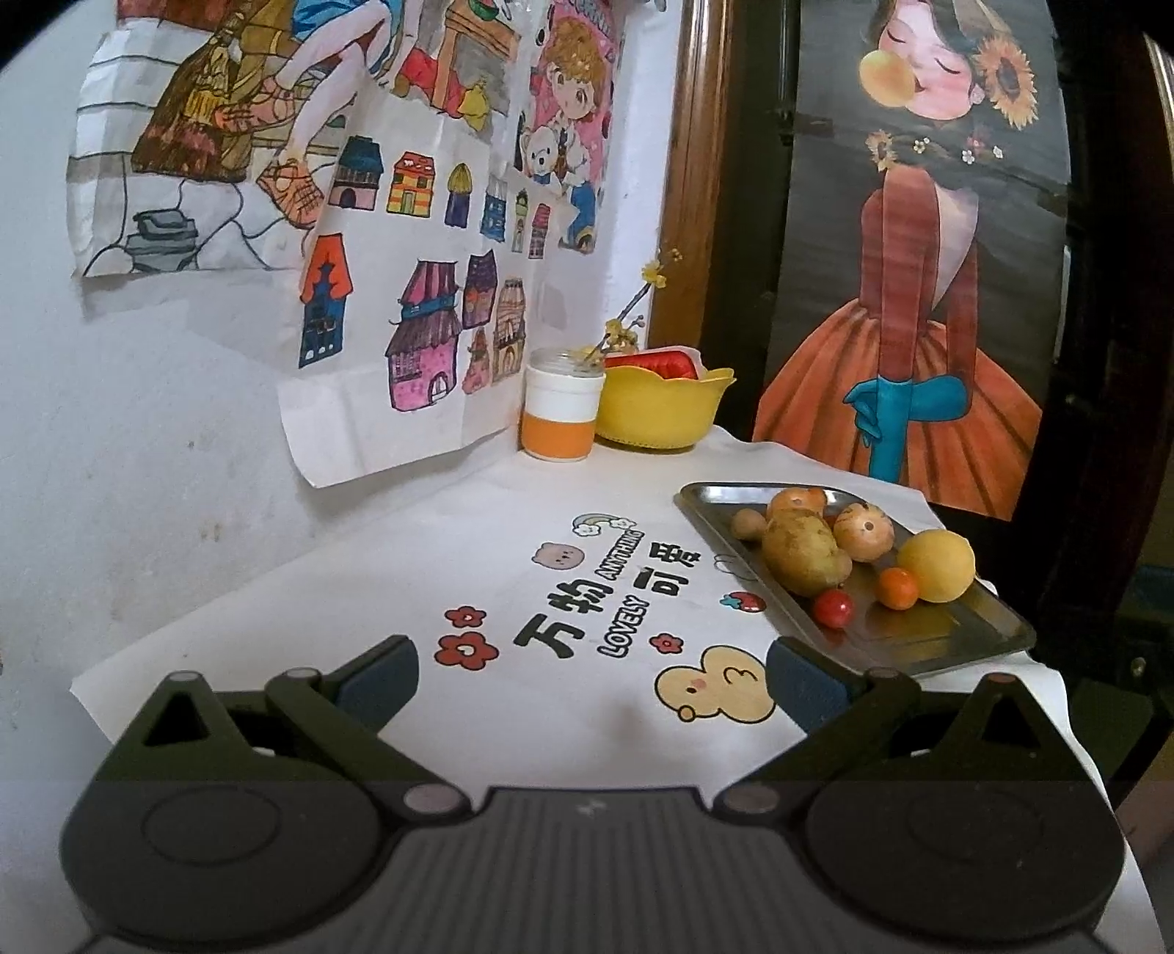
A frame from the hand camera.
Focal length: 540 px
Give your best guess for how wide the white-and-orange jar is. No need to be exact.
3 inches
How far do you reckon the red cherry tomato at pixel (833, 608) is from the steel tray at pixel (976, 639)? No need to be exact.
5 inches
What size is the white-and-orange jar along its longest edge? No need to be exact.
5 inches
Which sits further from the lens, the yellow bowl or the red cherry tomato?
the yellow bowl
